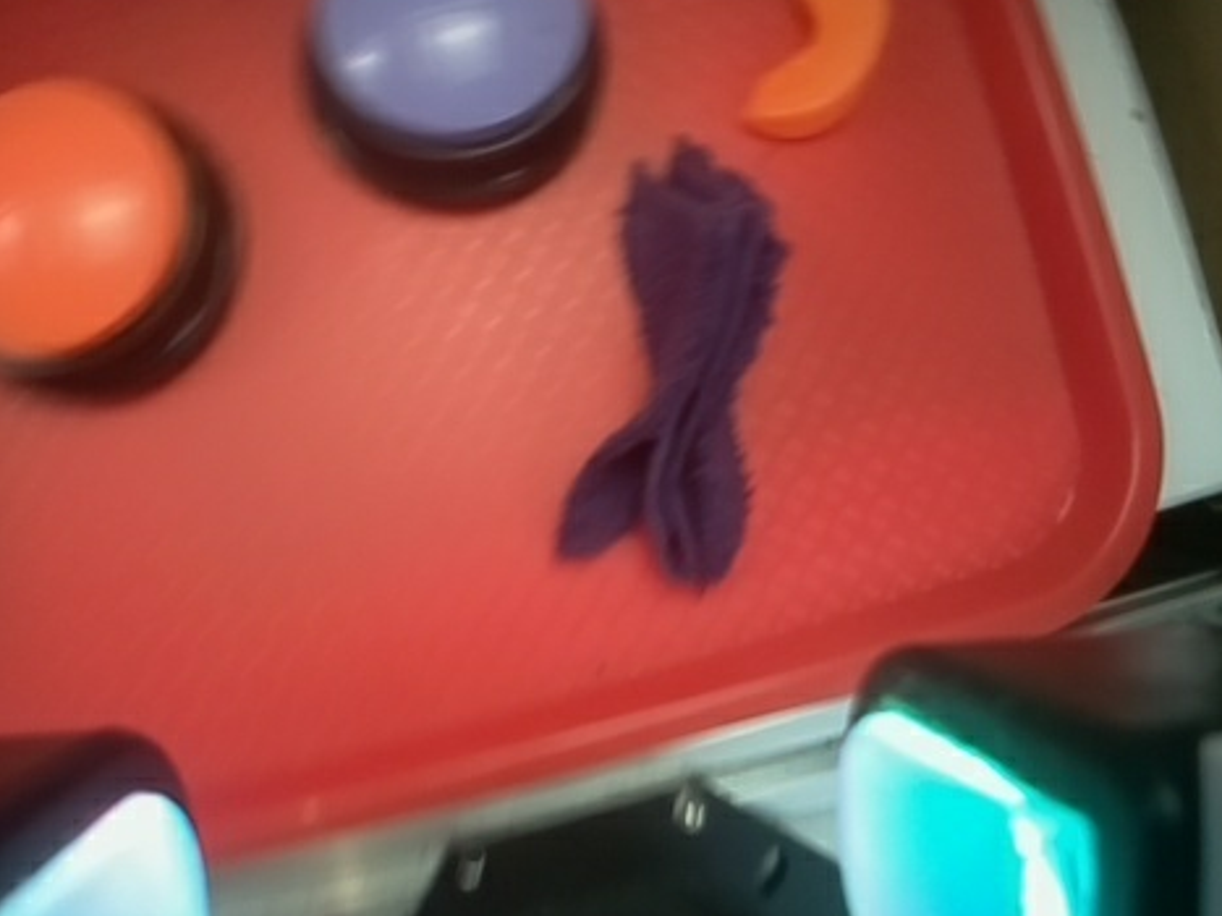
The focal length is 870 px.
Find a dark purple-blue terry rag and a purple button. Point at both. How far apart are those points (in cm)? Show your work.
Dark purple-blue terry rag: pixel (686, 372), depth ≈ 24.5 cm
Purple button: pixel (451, 27), depth ≈ 21.7 cm
Difference across the image ≈ 10.7 cm
Depth difference = 24.5 - 21.7 = 2.8 cm
Distance = √(difference across the image² + depth difference²) = √(10.7² + 2.8²) = 11.1 cm
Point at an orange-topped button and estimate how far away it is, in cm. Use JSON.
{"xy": [48, 226], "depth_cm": 21.5}
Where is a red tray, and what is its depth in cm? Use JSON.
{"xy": [265, 650], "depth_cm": 24.5}
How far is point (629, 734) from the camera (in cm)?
24.1
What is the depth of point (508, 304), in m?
0.255
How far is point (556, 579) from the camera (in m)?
0.251
